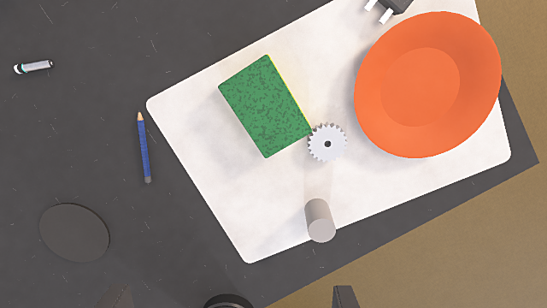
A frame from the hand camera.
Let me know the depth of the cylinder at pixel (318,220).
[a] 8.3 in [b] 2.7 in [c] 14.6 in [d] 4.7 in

c

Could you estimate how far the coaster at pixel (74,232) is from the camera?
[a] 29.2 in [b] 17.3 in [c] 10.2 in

b

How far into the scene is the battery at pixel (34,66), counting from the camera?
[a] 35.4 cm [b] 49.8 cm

a

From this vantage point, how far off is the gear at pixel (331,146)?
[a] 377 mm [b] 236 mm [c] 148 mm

a

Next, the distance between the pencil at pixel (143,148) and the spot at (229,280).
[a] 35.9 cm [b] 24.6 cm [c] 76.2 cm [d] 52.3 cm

b

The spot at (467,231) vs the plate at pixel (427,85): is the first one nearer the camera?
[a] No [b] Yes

a

